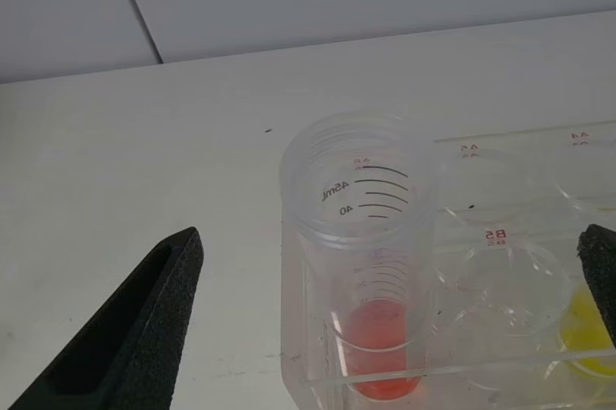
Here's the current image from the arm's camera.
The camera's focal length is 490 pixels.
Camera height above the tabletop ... 19.7 centimetres
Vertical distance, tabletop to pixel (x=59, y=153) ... 0.0 centimetres
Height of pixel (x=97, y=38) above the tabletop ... 2.2 centimetres
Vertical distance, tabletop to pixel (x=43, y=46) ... 2.2 centimetres
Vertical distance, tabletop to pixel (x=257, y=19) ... 2.1 centimetres
